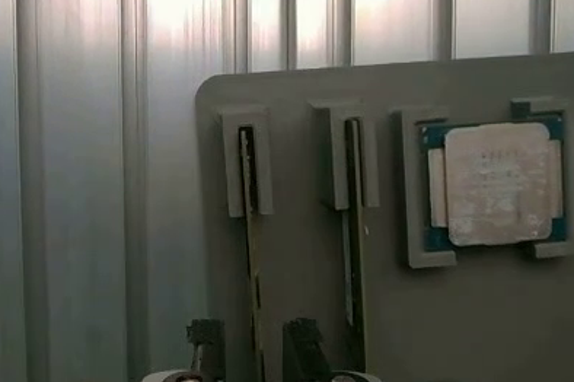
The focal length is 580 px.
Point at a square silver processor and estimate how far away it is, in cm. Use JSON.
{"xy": [496, 174], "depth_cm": 20.4}
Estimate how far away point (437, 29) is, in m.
0.223
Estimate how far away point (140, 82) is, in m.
0.221
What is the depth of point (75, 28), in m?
0.219
